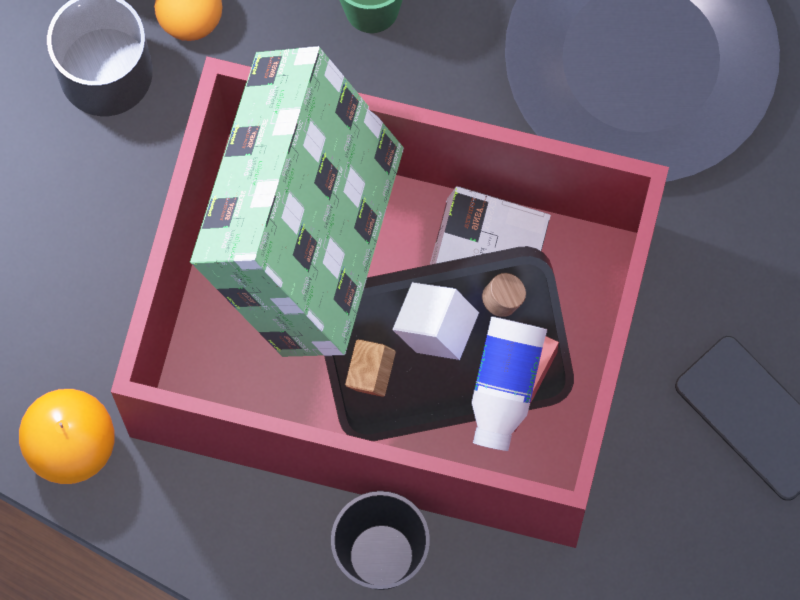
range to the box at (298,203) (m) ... 2.59
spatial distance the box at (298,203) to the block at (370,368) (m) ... 0.18
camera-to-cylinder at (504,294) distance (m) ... 2.68
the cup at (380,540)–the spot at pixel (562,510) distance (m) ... 0.21
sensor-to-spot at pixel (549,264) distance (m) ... 2.69
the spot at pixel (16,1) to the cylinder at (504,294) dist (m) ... 0.55
